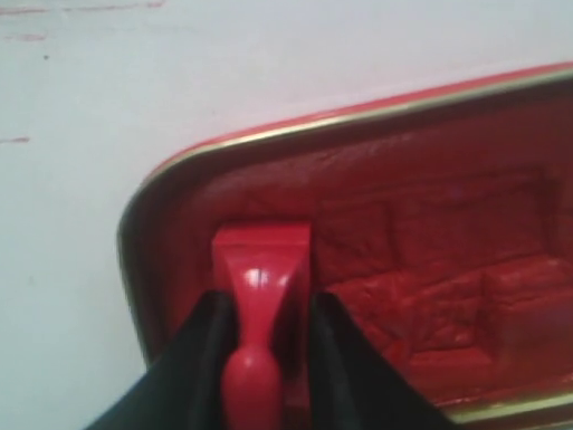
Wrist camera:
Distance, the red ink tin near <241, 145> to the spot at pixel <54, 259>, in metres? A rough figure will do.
I get 0.06 m.
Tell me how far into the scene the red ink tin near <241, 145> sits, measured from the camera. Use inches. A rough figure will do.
Somewhere near 5 in.
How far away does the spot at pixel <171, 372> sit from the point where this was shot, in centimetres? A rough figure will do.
It's roughly 8 cm from the lens.
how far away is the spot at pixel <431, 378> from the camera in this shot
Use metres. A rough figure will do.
It's roughly 0.14 m from the lens.
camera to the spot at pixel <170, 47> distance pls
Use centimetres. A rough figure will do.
Looks like 13 cm.
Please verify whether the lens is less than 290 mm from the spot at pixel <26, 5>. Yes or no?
Yes
